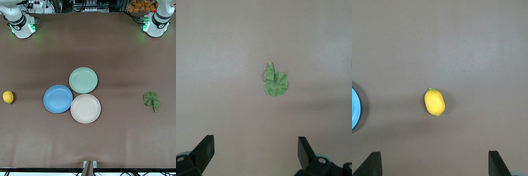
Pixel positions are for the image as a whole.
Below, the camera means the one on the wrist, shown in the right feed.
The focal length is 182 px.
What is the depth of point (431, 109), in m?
0.58
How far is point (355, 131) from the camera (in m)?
0.62
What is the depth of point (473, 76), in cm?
61.5
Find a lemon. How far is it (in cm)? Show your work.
Location: (434, 102)
Opposite edges: (430, 88), (438, 115)
Size in the image = sqrt((438 - 430)^2 + (115 - 88)^2) = 28 px
Physical size ≈ 9.0 cm
Distance = focal length * physical size / size in the image = 182 * 9.0 / 28 = 58.5 cm
